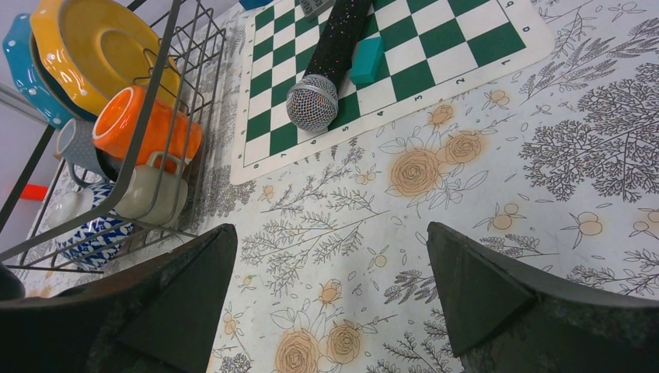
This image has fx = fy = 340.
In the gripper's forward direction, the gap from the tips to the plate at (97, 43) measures 326 millimetres.
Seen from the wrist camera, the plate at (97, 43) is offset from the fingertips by 294 millimetres to the left.
